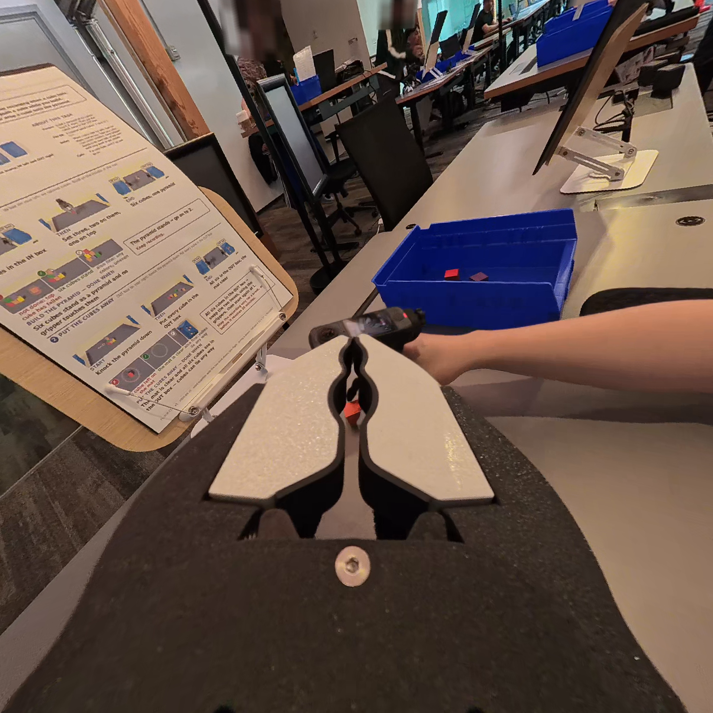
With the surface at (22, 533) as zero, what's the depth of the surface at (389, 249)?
-2.5 ft
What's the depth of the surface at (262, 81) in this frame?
2.6 ft
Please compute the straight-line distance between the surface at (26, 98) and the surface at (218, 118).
16.8 ft
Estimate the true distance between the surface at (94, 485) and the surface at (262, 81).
6.9 ft
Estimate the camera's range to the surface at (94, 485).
5.5 ft
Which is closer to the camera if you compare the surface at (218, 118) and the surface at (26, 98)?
The surface at (26, 98)
